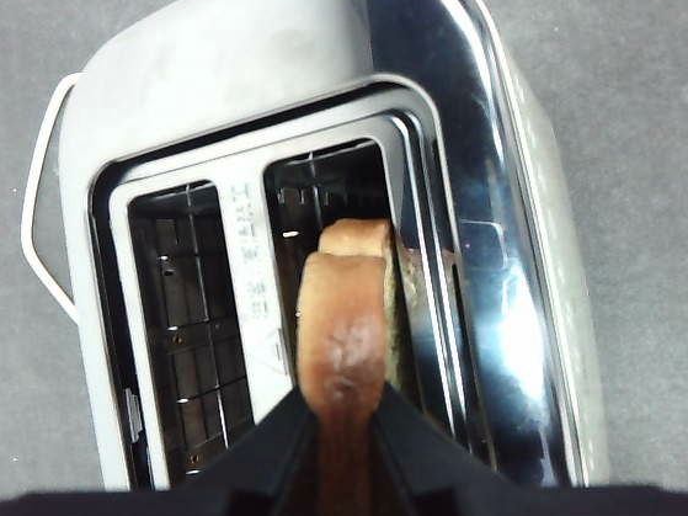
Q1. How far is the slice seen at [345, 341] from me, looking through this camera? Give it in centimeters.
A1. 9.9 cm

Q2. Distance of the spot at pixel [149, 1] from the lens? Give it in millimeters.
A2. 404 mm

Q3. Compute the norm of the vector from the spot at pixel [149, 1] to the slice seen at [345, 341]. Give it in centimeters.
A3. 39.0 cm

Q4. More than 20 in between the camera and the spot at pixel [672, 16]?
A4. no

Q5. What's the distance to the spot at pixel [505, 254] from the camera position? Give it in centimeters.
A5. 13.3 cm

